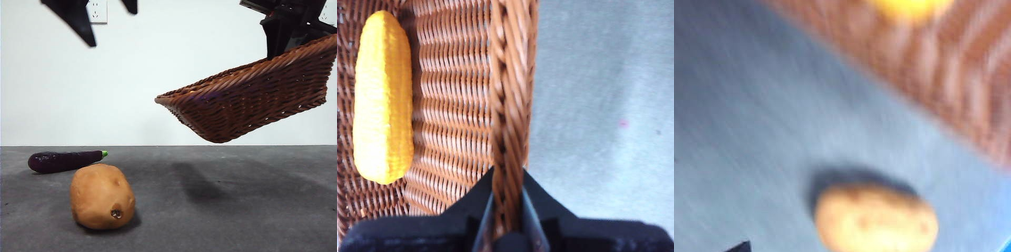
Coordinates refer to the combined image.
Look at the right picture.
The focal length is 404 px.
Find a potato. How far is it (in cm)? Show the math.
Pixel: (875, 225)
Edge pixels: (813, 206), (934, 241)
Span in pixels = √((934 − 813)² + (241 − 206)²) = 126 px
Real span ≈ 9.5 cm
Distance = focal length × real span / span in pixels = 404 × 9.5 / 126 = 30.5 cm
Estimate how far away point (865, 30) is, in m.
0.221
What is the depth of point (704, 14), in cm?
31.3
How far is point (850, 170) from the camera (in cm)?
33.3
